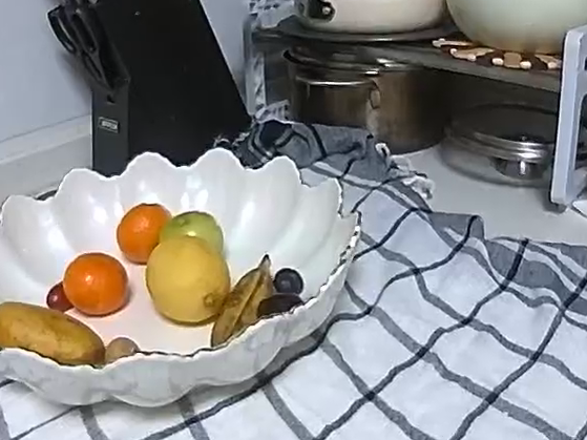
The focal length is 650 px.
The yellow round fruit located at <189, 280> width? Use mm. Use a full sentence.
The real width of the yellow round fruit located at <189, 280> is roughly 54 mm.
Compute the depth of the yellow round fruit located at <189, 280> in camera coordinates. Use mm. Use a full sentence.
The yellow round fruit located at <189, 280> has a depth from the camera of 401 mm.
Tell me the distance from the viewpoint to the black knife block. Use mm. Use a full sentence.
From the look of it, the black knife block is 630 mm from the camera.
